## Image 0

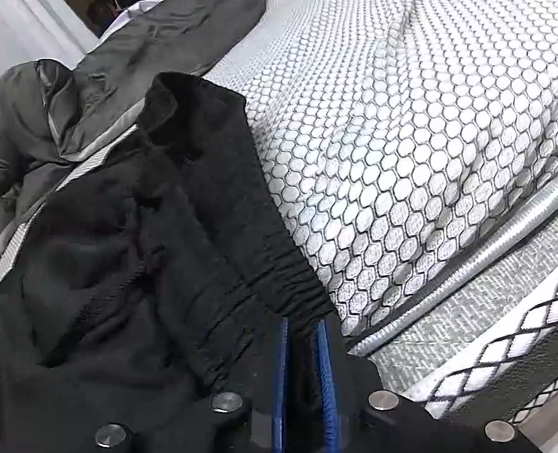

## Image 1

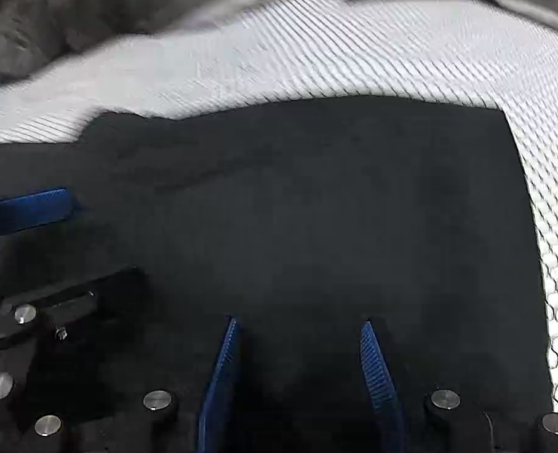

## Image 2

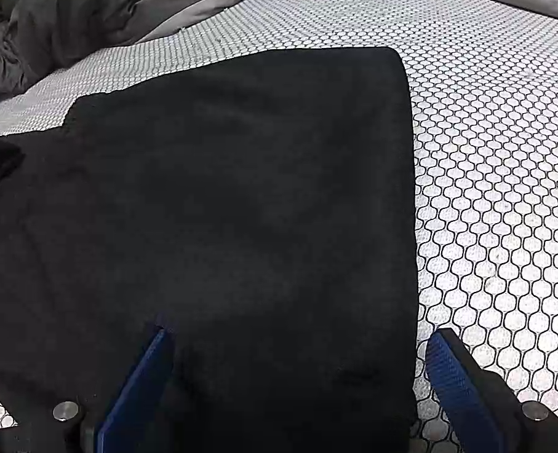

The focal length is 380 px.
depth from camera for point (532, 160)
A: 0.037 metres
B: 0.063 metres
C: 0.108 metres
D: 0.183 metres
D: 0.183 metres
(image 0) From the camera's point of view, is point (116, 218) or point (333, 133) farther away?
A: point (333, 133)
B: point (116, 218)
B: point (116, 218)
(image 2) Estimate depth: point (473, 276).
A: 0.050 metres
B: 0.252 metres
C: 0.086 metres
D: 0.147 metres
D: 0.147 metres
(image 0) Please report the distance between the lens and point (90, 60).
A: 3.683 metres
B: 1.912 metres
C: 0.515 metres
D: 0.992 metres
D: 0.992 metres
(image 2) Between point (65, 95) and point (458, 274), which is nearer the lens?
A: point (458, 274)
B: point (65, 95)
A: point (458, 274)
